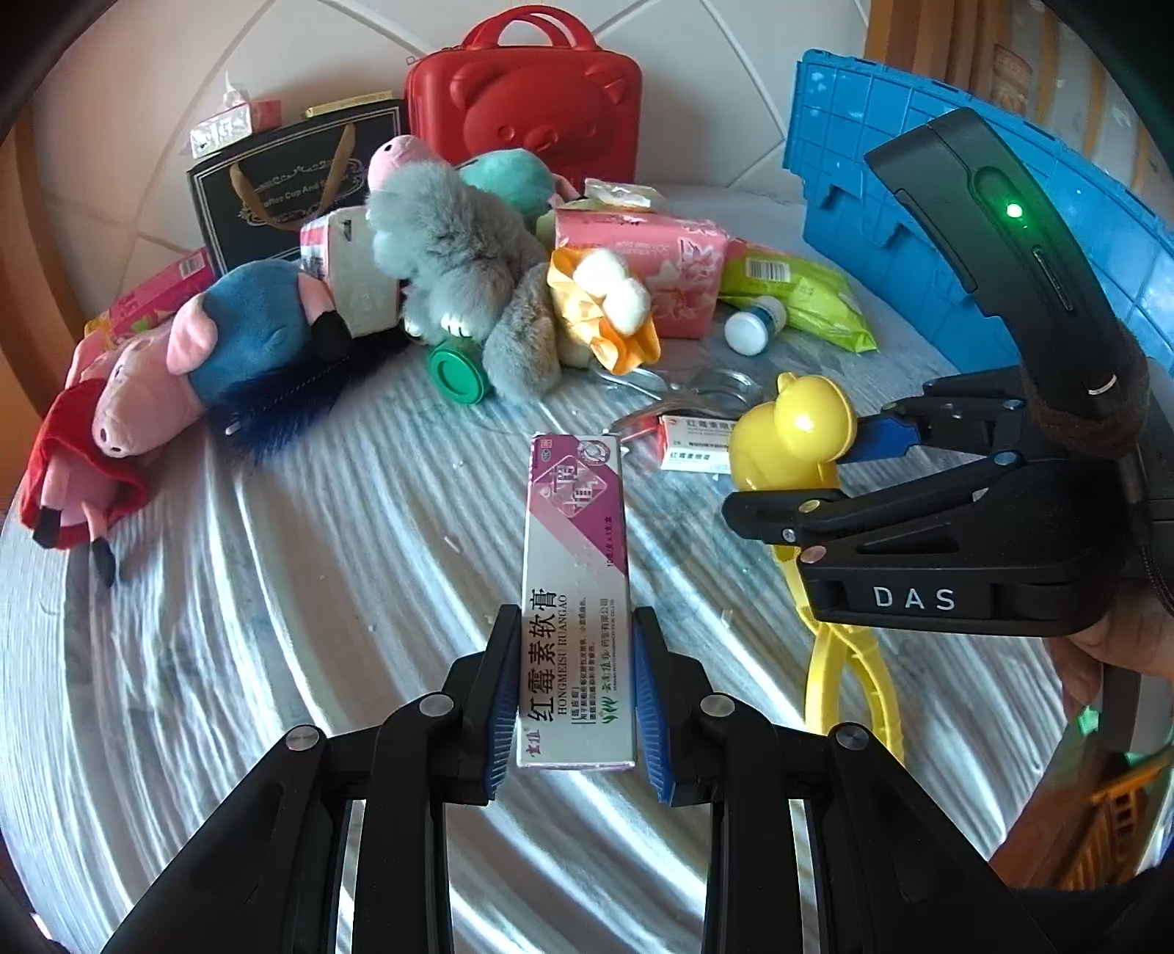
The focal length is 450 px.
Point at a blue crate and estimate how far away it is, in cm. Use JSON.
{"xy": [874, 190], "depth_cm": 34.0}
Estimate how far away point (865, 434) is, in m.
0.160
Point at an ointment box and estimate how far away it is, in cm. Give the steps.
Location: (577, 610)
Endpoints: (522, 602), (630, 602)
Size in pixels = 630 - 522 = 108 px
Physical size: about 2.9 cm
Distance = focal length * physical size / size in pixels = 450 * 2.9 / 108 = 12.1 cm
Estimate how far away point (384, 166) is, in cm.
28.3
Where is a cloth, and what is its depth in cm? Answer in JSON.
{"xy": [243, 624], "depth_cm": 17.3}
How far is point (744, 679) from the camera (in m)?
0.177
